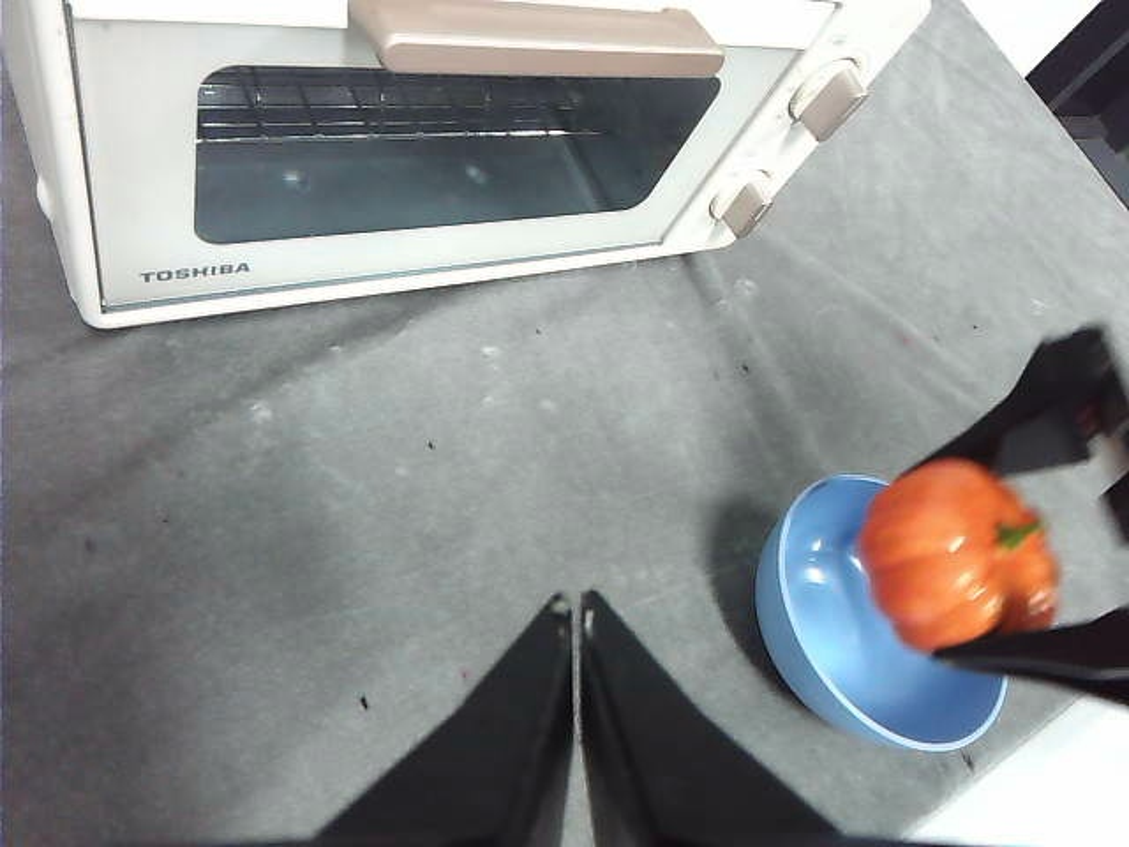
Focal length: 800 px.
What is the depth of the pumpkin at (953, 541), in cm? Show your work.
Real size ≈ 7.0 cm
Opposite edges: (937, 461), (973, 638)
Size in pixels = sqrt((973 - 937)^2 + (638 - 461)^2) = 181 px
Depth = focal length * real size / size in pixels = 800 * 7.0 / 181 = 30.9 cm
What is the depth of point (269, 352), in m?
0.383
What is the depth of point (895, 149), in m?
0.729
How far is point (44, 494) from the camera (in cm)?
31.5
